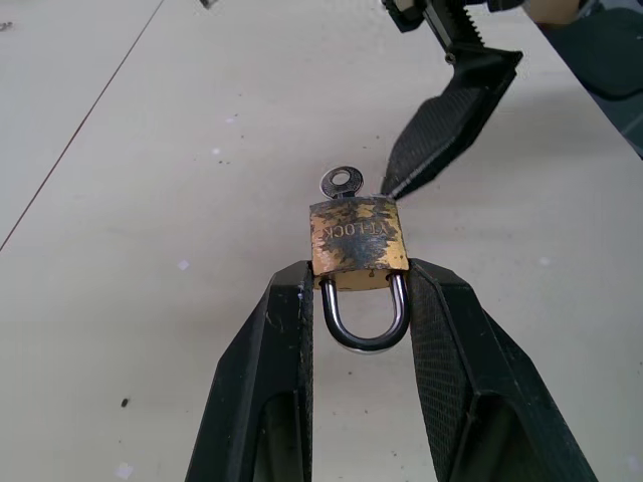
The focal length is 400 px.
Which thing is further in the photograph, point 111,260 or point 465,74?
point 111,260

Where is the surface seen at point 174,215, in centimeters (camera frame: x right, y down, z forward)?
(-8.4, -1.5, 22.5)

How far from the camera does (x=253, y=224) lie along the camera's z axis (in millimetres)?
221

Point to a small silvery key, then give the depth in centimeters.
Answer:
[342,183], 11.0 centimeters

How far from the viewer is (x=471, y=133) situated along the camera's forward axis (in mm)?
127

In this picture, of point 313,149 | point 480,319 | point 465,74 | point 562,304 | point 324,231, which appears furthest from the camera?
point 313,149

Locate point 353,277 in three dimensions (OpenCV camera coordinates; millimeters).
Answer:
(8, 9, 95)

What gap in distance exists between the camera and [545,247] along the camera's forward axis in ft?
0.69

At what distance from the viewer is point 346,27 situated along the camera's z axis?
1.217ft

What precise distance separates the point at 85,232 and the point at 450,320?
21.4 cm

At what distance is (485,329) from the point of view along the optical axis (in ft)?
0.22

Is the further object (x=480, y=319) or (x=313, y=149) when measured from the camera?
(x=313, y=149)

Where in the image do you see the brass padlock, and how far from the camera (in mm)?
[358,249], 95 mm

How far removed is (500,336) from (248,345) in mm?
44

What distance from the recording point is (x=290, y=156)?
0.26 meters

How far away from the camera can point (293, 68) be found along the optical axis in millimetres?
325

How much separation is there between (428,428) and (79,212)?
0.22m

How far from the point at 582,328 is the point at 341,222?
0.15 meters

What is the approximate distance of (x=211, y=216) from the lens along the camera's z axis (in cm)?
22.5
